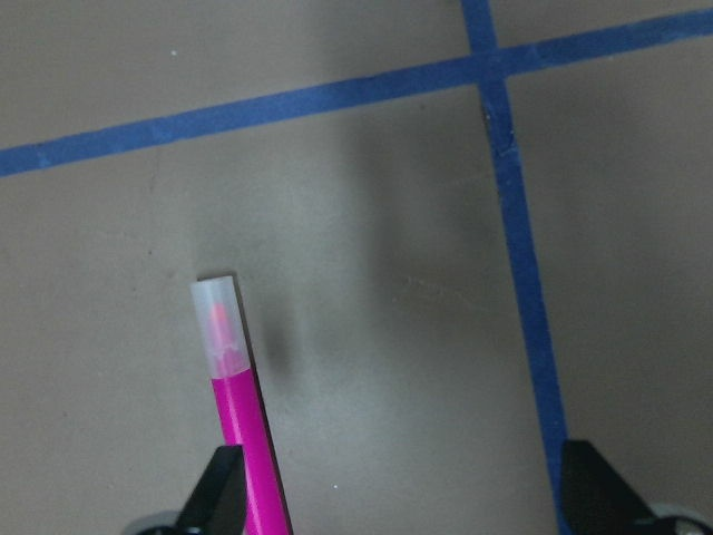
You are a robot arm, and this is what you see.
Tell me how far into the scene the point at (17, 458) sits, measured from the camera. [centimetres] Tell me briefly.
About 20 centimetres.

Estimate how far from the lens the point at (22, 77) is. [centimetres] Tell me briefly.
19 centimetres or so.

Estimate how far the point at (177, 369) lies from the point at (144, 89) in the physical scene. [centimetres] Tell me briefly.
Straight line: 11 centimetres.

